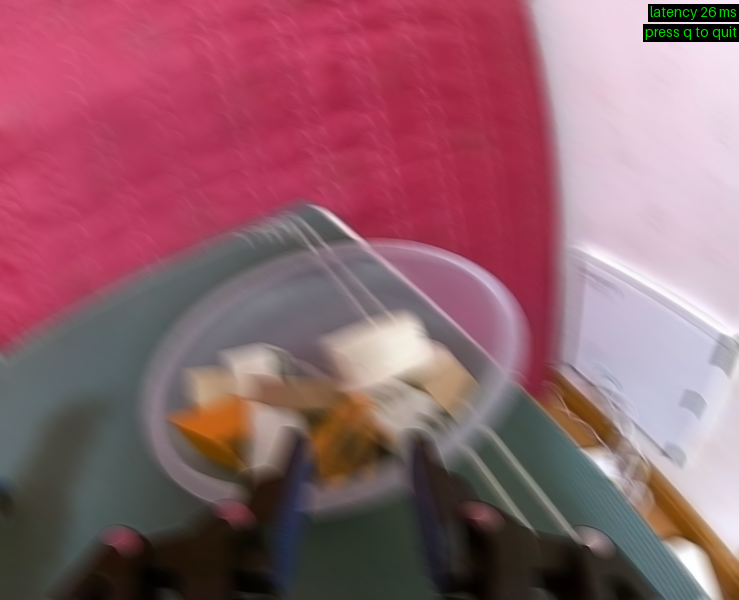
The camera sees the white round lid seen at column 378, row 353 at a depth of 17.0 cm.
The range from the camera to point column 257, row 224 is 54.6 cm.
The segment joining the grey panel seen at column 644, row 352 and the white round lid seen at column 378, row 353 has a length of 71.5 cm.
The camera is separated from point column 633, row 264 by 61.6 cm.
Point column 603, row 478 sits 13.7 cm from the camera.
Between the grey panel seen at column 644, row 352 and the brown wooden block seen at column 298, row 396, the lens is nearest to the brown wooden block.
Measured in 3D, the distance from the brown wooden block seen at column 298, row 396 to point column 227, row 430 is 4.1 cm.
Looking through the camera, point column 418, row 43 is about 51.4 cm away.
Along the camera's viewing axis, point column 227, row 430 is 16.8 cm out.
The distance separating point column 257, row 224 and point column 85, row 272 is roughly 29.3 cm.
